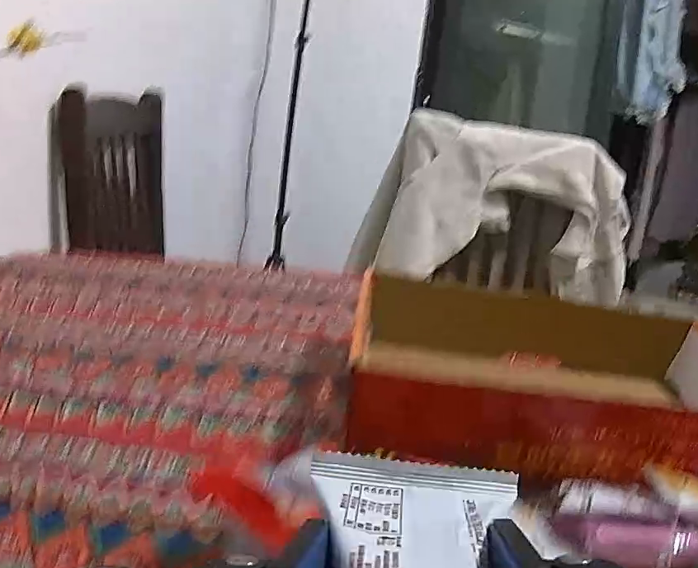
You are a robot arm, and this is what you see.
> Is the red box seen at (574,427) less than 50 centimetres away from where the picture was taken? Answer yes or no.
Yes.
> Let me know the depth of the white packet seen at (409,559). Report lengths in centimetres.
13.0 centimetres.
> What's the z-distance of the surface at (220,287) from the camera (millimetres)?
691 millimetres.
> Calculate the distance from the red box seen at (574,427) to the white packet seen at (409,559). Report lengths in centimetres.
24.0 centimetres.
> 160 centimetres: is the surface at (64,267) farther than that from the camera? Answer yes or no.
No.
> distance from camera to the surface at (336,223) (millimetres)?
2009 millimetres.
